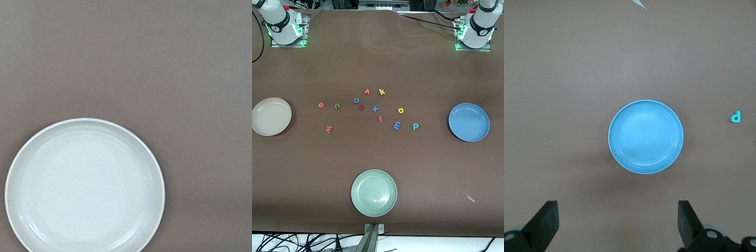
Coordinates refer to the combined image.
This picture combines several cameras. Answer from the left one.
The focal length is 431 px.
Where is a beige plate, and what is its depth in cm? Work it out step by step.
Position in the image: (84, 195)
Opposite edges: (4, 195), (164, 195)
Size in the image = 164 - 4 = 160 px
Physical size ≈ 20.0 cm
Distance = focal length · physical size / size in the image = 431 · 20.0 / 160 = 53.9 cm
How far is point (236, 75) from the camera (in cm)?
52.5
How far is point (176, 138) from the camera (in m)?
0.541
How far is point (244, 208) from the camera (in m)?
0.561
